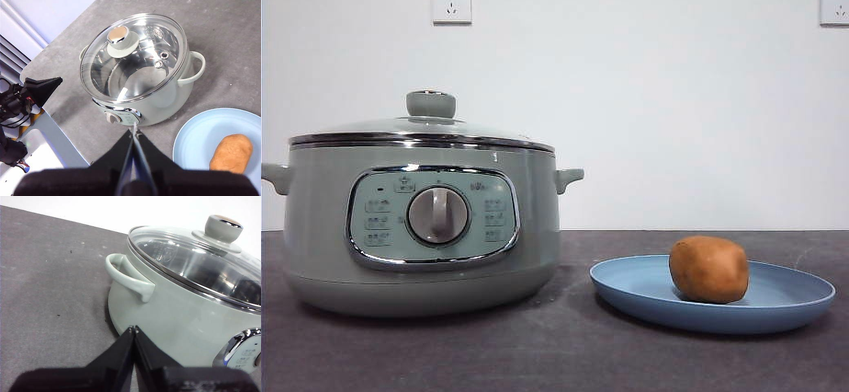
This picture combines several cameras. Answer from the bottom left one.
- Point 54,267 and the side handle at 126,277: which one is nearer to the camera?
- The side handle at 126,277.
- is point 123,357 nearer to camera compared to point 1,298
- Yes.
- Where along the depth axis is point 222,363, counting from the camera, in cm?
- 20.6cm.
- What is the direct line distance between point 48,317 and the side handle at 126,277, in cm?
- 15.8cm.
- the depth at point 186,328, in cm?
- 19.8cm.
- Point 48,317 closer than 49cm to the lens?
- Yes.
- What's the depth to point 80,211, in cm?
- 69.5cm.
